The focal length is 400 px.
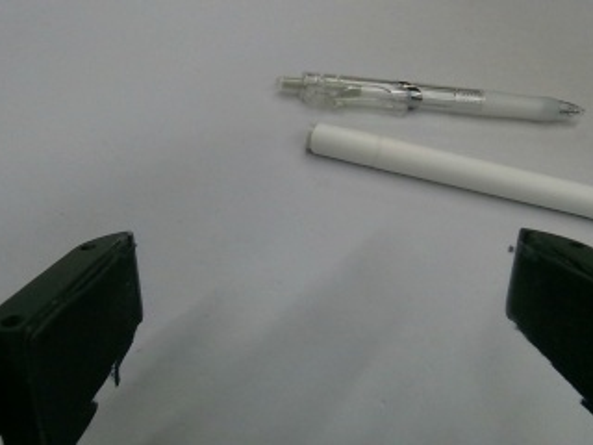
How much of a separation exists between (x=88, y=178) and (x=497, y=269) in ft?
0.506

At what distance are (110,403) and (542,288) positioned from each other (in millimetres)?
109

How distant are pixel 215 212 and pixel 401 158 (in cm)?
7.5

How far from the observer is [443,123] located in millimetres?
190

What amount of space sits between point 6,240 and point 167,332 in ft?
0.211

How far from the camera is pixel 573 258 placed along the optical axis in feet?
0.246

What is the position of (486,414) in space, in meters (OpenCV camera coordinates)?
(0.055, 0.056, 0.119)

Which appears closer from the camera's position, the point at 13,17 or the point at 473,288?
the point at 473,288

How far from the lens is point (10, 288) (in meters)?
0.121

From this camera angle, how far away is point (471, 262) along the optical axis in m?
0.148

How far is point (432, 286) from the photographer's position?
14.0 centimetres

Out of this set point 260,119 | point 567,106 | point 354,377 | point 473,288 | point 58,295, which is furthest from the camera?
point 567,106

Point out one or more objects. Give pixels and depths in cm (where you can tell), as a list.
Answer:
- clear plastic pen [430, 95]
- white pen [482, 173]: 16.0 cm

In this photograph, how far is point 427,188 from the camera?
0.165 metres

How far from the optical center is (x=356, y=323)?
12.9cm

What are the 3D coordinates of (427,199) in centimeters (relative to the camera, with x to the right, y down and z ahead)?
(5.2, -0.9, 16.2)

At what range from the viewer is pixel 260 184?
0.156 meters

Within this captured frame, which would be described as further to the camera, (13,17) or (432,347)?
(13,17)
